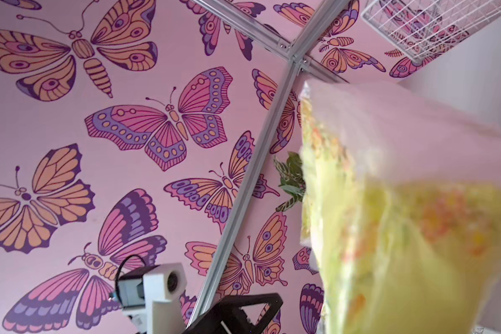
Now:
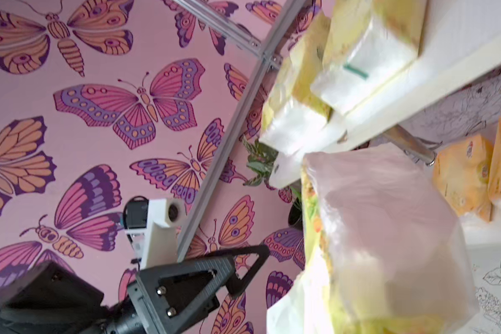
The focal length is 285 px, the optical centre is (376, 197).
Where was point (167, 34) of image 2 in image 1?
[192, 42]
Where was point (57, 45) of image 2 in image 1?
[83, 65]
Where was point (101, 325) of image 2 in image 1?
moved
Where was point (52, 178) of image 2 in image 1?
[92, 206]
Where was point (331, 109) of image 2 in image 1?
hidden
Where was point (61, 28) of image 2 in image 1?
[85, 46]
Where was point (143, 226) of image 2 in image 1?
moved
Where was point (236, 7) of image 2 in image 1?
[263, 8]
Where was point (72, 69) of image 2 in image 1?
[100, 91]
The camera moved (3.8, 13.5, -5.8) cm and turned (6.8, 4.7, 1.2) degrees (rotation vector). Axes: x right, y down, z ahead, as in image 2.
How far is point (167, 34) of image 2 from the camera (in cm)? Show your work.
Match in image 1: (192, 42)
Lens distortion: small, but non-square pixels can throw off triangulation
Depth by eye ≈ 72.0 cm
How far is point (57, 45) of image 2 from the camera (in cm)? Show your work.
Match in image 1: (83, 65)
Lens distortion: small, but non-square pixels can throw off triangulation
Depth by eye ≈ 60.7 cm
